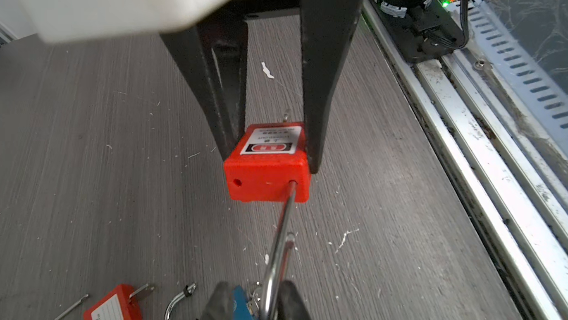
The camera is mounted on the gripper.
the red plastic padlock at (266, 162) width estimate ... 0.038 meters.
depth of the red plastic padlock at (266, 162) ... 0.124 meters.
